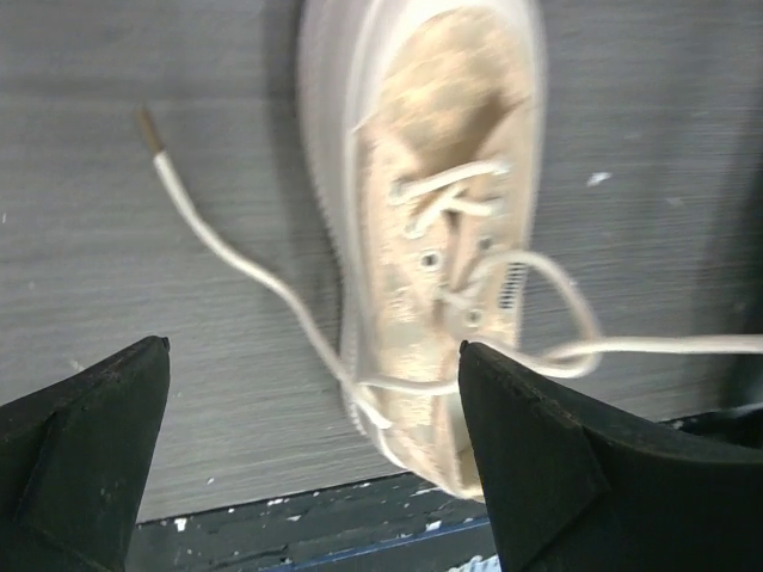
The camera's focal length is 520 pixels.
gripper lateral delta to the shoe @ (420, 73) (cm; positive means right) ... 3.8
